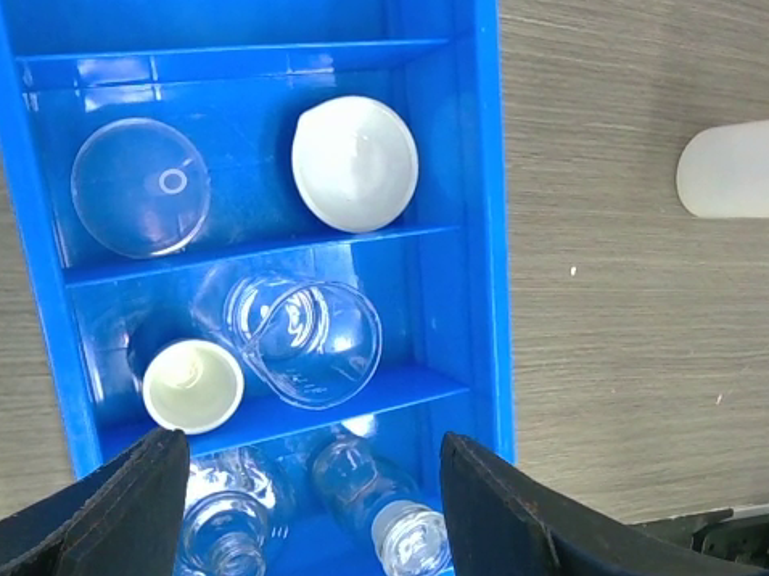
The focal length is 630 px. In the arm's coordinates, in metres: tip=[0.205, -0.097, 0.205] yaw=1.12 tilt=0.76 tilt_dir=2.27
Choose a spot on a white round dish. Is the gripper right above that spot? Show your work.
White round dish: at (354, 164)
Spot straight below the gripper: (195, 339)
Offset right in the image ≈ 0.085 m
Offset up in the image ≈ 0.081 m
Image right, in the arm's axes = (cos(yaw), sin(yaw)) = (cos(1.12), sin(1.12)) = (0.436, 0.900)
Image up, in the arm's axes = (-sin(yaw), cos(yaw)) = (-0.900, 0.436)
Move = offset right × image right + offset up × image up = 0.085 × (0.436, 0.900) + 0.081 × (-0.900, 0.436) = (-0.036, 0.112) m
Goal = tip + move = (0.205, -0.097) + (-0.036, 0.112) = (0.169, 0.015) m
Length of the move = √((-0.036)² + 0.112²) = 0.118 m
Lined up (within 0.02 m)? 0.118 ≥ 0.02, so no
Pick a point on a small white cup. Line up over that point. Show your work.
Small white cup: at (193, 385)
Spot straight below the gripper: (195, 339)
Offset right in the image ≈ -0.001 m
Offset up in the image ≈ -0.021 m
Image right, in the arm's axes = (cos(yaw), sin(yaw)) = (cos(1.12), sin(1.12)) = (0.436, 0.900)
Image up, in the arm's axes = (-sin(yaw), cos(yaw)) = (-0.900, 0.436)
Move = offset right × image right + offset up × image up = -0.001 × (0.436, 0.900) + (-0.021) × (-0.900, 0.436) = (0.018, -0.010) m
Goal = tip + move = (0.205, -0.097) + (0.018, -0.010) = (0.223, -0.107) m
Length of the move = √(0.018² + (-0.010)²) = 0.021 m
Already lined up (within 0.02 m)? 0.021 ≥ 0.02, so no
